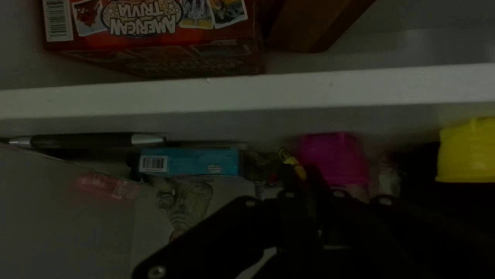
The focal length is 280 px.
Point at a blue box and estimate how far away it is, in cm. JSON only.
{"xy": [189, 161], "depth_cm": 23.5}
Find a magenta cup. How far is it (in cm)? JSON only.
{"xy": [334, 157], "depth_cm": 19.8}
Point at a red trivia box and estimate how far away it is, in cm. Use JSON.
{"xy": [154, 35], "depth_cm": 34.1}
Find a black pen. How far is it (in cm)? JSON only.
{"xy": [85, 140], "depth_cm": 22.2}
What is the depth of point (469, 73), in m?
0.15
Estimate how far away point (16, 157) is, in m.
0.33
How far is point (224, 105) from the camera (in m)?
0.17
